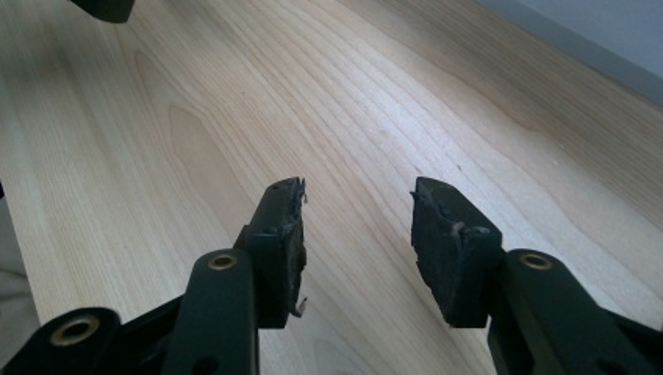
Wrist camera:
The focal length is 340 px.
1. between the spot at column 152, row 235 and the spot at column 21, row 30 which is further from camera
The spot at column 21, row 30 is more distant.
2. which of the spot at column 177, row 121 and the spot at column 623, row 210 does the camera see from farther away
The spot at column 177, row 121.
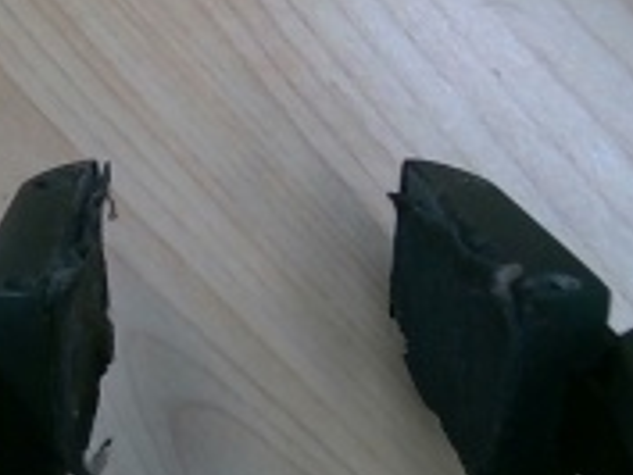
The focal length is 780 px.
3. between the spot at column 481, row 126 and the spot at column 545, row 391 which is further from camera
The spot at column 481, row 126 is more distant.
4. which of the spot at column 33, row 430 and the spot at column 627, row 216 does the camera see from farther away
The spot at column 627, row 216.
